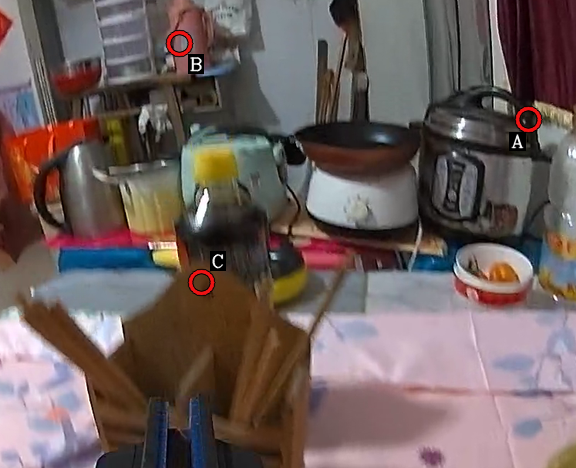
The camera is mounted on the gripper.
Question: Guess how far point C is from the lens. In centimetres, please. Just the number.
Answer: 32.1

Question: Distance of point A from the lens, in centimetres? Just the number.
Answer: 82.6

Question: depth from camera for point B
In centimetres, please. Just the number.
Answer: 197.5

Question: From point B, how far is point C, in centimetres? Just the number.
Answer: 192.2

